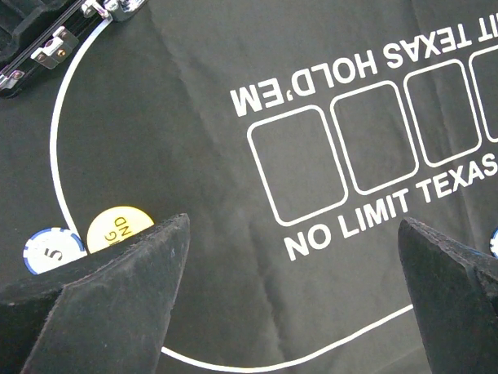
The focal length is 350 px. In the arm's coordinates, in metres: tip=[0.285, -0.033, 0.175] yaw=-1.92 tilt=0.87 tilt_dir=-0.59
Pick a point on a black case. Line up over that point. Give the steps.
Black case: at (0, 24)
Where the gripper would land: (242, 195)
Offset right in the picture ≈ -0.165 m
Offset up in the picture ≈ 0.119 m
Picture right, in the arm's axes = (cos(yaw), sin(yaw)) = (cos(-1.92), sin(-1.92)) = (-0.342, -0.940)
Picture up, in the arm's axes = (-sin(yaw), cos(yaw)) = (0.940, -0.342)
Move = offset right × picture right + offset up × picture up = -0.165 × (-0.342, -0.940) + 0.119 × (0.940, -0.342) = (0.168, 0.114) m
New position = tip + move = (0.285, -0.033) + (0.168, 0.114) = (0.453, 0.081) m
Distance to move = √(0.168² + 0.114²) = 0.203 m
Already lined up (within 0.02 m)? 0.203 ≥ 0.02, so no
